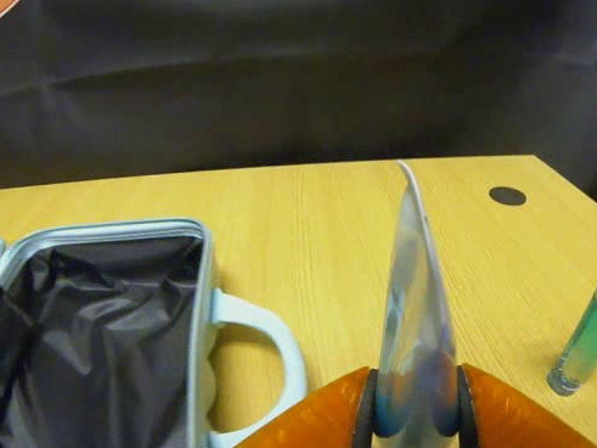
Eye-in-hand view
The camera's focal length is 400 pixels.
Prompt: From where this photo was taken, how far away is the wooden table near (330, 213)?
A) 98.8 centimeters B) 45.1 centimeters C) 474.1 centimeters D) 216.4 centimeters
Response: B

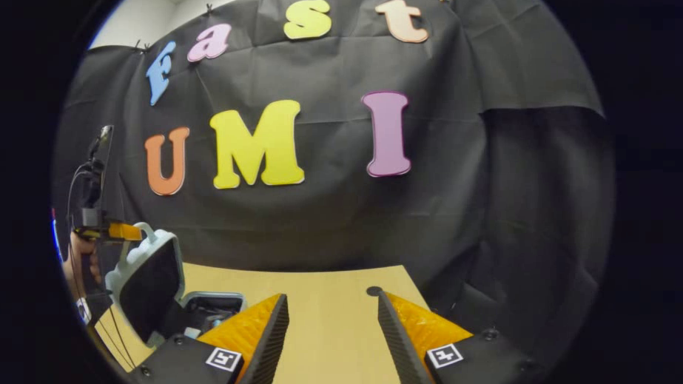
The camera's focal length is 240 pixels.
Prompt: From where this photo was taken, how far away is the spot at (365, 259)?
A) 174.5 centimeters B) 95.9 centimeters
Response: B

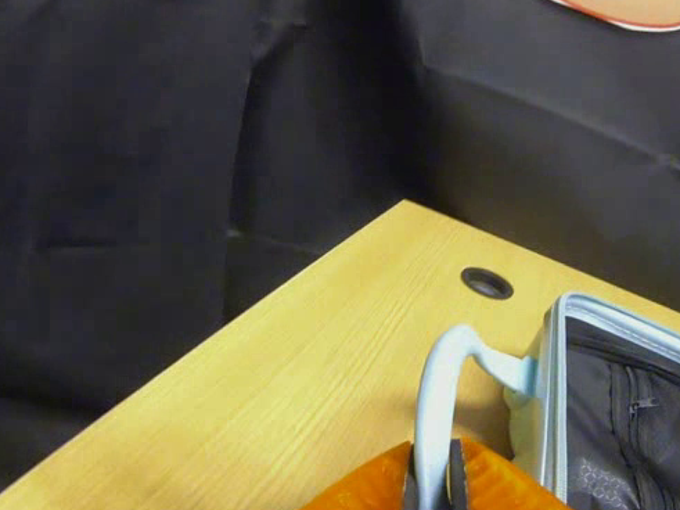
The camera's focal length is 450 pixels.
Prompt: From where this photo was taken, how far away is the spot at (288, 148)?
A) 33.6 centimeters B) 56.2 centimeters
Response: B

